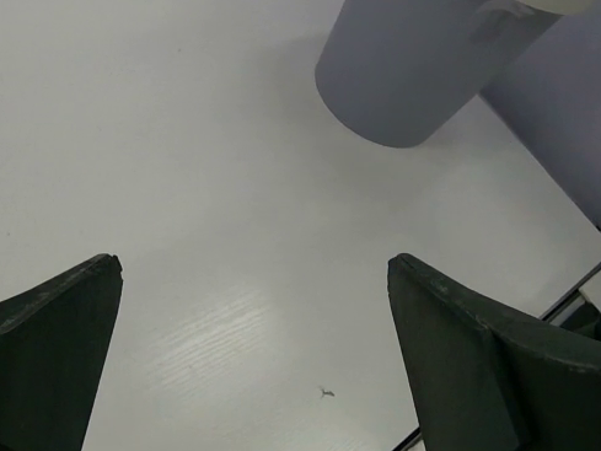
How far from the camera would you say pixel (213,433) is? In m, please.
The depth is 0.388m.
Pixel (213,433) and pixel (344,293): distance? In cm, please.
roughly 19.0cm
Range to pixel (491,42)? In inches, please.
Roughly 19.3in from the viewpoint.
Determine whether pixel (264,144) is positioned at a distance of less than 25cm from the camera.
no
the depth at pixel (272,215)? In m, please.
0.516m.
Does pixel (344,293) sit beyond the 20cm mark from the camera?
yes
